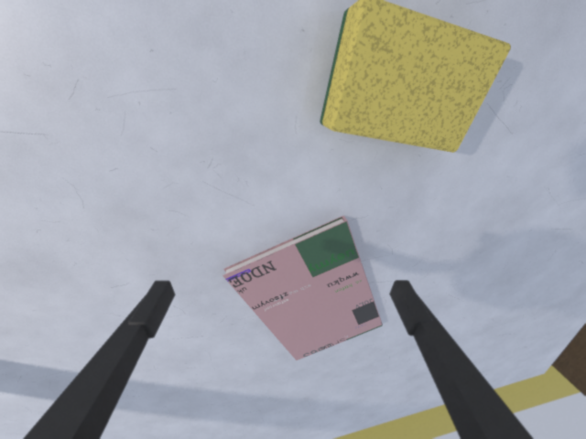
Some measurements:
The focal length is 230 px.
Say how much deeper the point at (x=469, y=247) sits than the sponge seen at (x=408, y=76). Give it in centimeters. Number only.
12.2
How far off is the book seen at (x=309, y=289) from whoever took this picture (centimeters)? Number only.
22.7
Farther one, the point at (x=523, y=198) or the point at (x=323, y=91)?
point at (x=523, y=198)
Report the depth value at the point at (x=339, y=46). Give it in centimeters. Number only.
13.2
